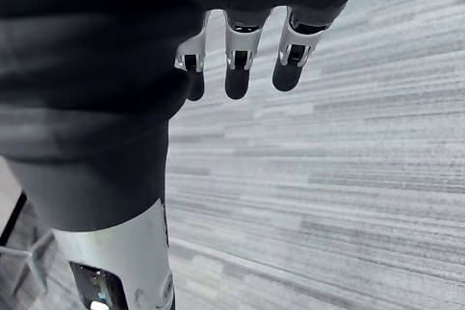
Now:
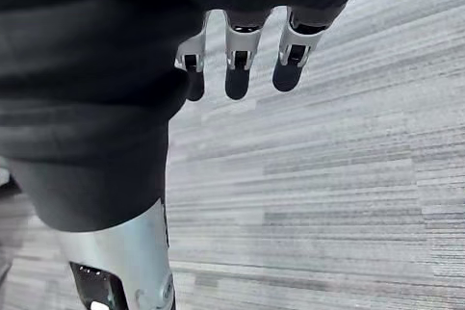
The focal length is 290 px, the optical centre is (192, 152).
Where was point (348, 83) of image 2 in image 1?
[419, 101]
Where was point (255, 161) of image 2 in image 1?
[301, 167]
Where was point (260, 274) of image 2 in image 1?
[287, 279]
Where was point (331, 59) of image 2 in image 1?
[404, 72]
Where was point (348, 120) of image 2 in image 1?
[409, 142]
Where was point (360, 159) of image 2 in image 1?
[415, 185]
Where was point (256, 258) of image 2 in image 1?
[285, 262]
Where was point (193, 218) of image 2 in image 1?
[230, 211]
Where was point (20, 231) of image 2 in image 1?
hidden
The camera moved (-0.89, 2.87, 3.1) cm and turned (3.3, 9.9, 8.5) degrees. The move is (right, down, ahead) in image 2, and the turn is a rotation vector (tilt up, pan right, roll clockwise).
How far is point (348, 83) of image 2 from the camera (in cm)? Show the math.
Same point in image 1: (419, 101)
Lens distortion: small
Corrected for the turn = (419, 101) rotated by (-3.3, -9.9, -8.5) degrees = (338, 97)
Disparity in y = 97 − 83 = 14 px
Pixels from centre = 97 − 152 = -55 px
Depth = (focal length × move down − pixels from centre × move ahead) / disparity = (290 × 2.87 − (-55) × 3.1) / 14 = (832.3 − (-170.5)) / 14 = 1002.8 / 14 = 71.6 cm
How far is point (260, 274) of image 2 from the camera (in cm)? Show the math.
Same point in image 1: (287, 279)
Lens distortion: small
Corrected for the turn = (287, 279) rotated by (-3.3, -9.9, -8.5) degrees = (254, 281)
Disparity in y = 281 − 274 = 7 px, too small to triangulate
Depth ≈ 67.7 cm
